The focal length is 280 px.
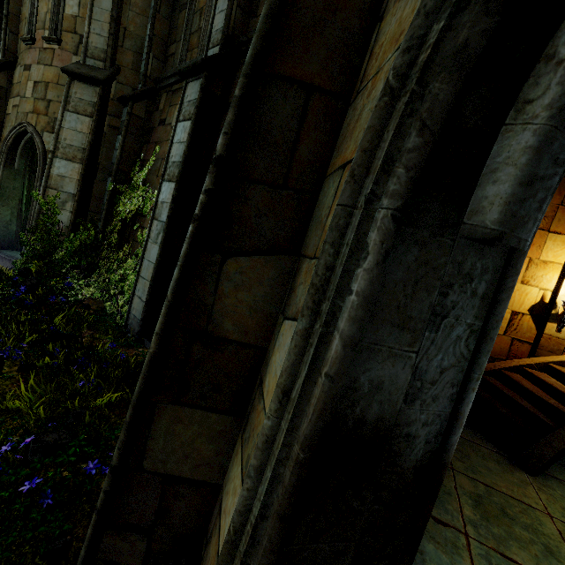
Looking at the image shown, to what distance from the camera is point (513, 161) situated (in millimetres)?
781

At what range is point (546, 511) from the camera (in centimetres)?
368

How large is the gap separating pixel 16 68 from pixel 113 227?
6307 millimetres

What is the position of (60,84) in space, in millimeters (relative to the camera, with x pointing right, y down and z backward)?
(-5953, -5314, -7574)

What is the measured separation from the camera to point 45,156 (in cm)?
765

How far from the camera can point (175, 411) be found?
1.91m

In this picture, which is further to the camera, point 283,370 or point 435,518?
point 435,518

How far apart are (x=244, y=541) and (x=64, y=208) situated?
8.52 metres

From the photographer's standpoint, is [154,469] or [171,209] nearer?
[154,469]

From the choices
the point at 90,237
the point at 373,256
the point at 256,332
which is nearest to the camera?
the point at 373,256

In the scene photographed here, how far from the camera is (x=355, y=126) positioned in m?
1.43

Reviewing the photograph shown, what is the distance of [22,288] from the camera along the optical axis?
534cm

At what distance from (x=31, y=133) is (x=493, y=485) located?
12593 mm

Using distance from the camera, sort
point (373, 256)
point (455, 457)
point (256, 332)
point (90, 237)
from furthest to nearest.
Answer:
point (90, 237) → point (455, 457) → point (256, 332) → point (373, 256)

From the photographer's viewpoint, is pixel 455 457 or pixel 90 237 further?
pixel 90 237

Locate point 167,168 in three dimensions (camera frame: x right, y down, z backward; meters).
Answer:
(-2.23, -2.21, -5.46)

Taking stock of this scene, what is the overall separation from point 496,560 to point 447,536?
1.50 feet

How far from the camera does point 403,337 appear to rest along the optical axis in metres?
0.93

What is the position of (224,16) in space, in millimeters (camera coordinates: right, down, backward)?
(-1039, -4781, -5074)

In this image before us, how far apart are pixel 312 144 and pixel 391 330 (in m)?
1.26

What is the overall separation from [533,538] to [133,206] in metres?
9.59

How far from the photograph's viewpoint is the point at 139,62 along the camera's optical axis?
24.9ft

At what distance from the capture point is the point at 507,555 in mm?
2918
